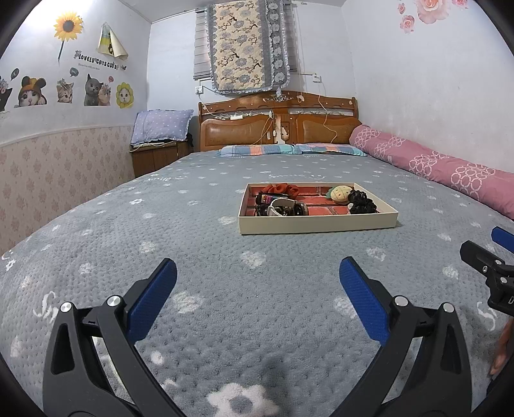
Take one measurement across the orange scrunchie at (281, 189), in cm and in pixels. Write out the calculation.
True size ≈ 8.9 cm
Edge pixels: (266, 185), (298, 193)
Size in the image = √((298 - 266)² + (193 - 185)²) = 33 px
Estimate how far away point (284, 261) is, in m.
0.279
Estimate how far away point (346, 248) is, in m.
0.301
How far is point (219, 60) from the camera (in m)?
1.731
